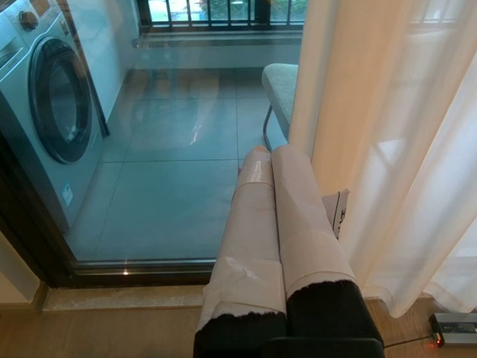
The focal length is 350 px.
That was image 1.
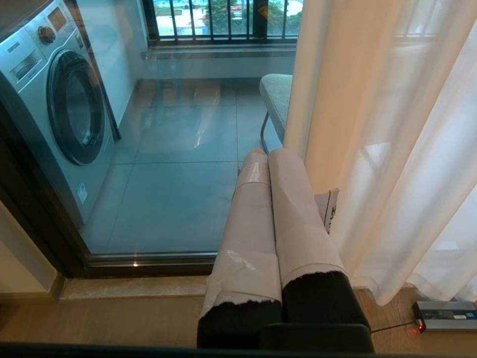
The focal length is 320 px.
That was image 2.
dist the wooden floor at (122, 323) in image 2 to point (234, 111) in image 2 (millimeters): 905
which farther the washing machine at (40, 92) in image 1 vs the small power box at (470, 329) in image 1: small power box
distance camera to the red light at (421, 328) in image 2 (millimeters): 1164
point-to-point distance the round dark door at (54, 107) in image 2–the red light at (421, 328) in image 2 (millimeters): 1396
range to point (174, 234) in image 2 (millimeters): 1202
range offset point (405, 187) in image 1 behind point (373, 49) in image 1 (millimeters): 204
